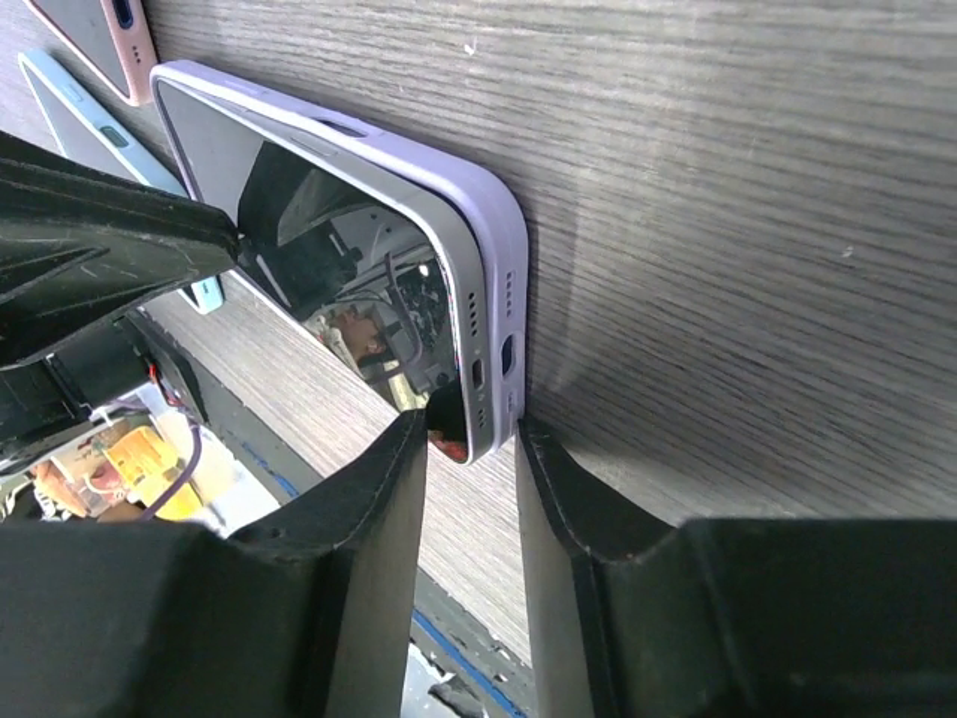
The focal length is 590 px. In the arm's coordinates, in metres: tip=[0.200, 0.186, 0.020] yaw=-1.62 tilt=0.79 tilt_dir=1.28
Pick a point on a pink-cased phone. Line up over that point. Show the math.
Pink-cased phone: at (108, 30)
Where the gripper would land: (469, 429)
Error right in the picture ≈ -0.159 m
Error up in the picture ≈ 0.069 m
Picture right, in the arm's axes = (cos(yaw), sin(yaw)) = (cos(-1.62), sin(-1.62)) = (-0.049, -0.999)
Picture up, in the arm's axes = (-sin(yaw), cos(yaw)) = (0.999, -0.049)
Move = error right × picture right + error up × picture up = -0.159 × (-0.049, -0.999) + 0.069 × (0.999, -0.049) = (0.077, 0.155) m
Target = tip + move = (0.200, 0.186) + (0.077, 0.155) = (0.277, 0.341) m
Distance to move = √(0.077² + 0.155²) = 0.173 m
Lined up to begin with (within 0.02 m)? 0.173 ≥ 0.02, so no
